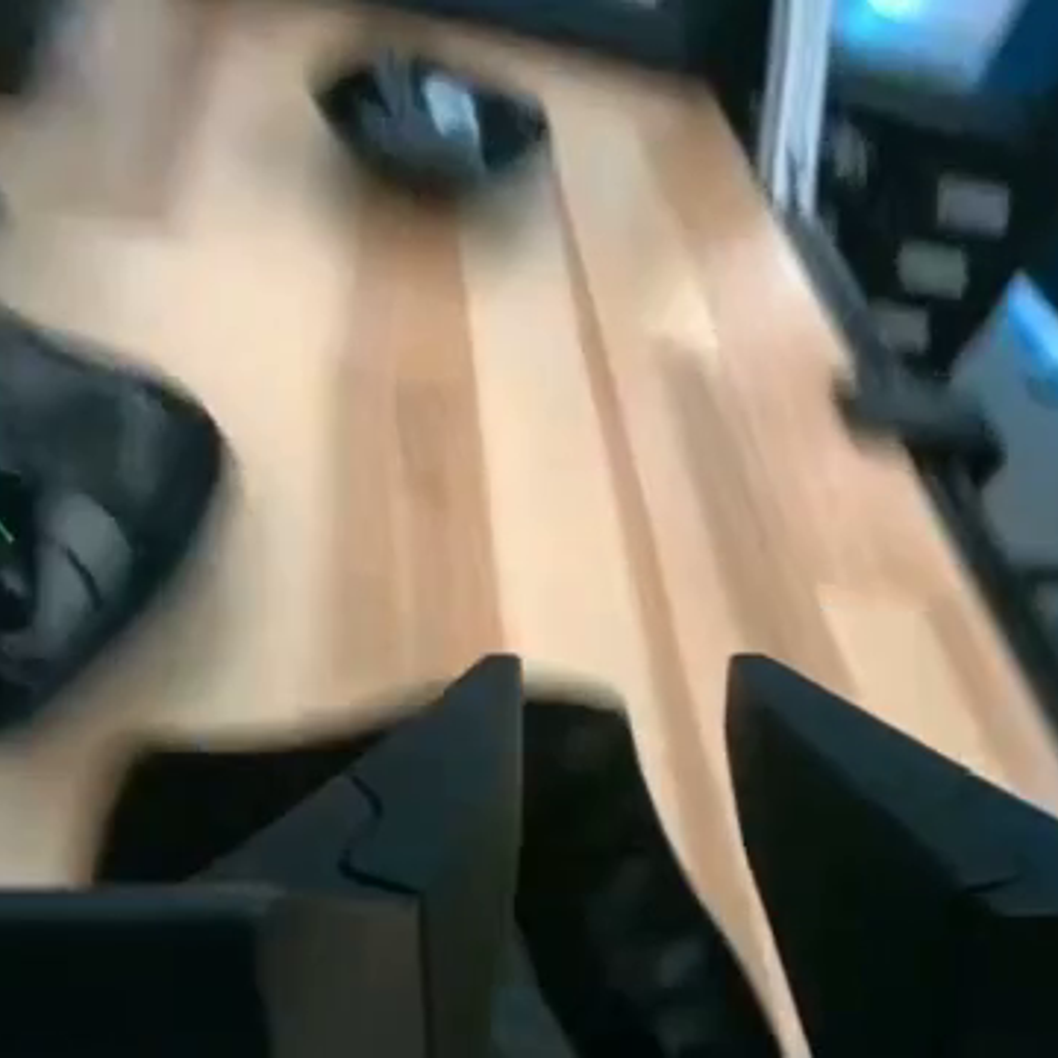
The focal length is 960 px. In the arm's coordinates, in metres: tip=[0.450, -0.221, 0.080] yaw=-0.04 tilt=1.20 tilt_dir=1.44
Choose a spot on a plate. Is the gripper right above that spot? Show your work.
Plate: at (592, 862)
Spot straight below the gripper: (495, 994)
Error right in the picture ≈ 0.016 m
Error up in the picture ≈ 0.024 m
Picture right, in the arm's axes = (cos(yaw), sin(yaw)) = (cos(-0.04), sin(-0.04)) = (0.999, -0.040)
Picture up, in the arm's axes = (-sin(yaw), cos(yaw)) = (0.040, 0.999)
Move = error right · picture right + error up · picture up = 0.016 · (0.999, -0.040) + 0.024 · (0.040, 0.999) = (0.017, 0.023) m
Goal = tip + move = (0.450, -0.221) + (0.017, 0.023) = (0.467, -0.198) m
Length of the move = √(0.017² + 0.023²) = 0.029 m
Lined up (within 0.02 m)? 0.029 ≥ 0.02, so no
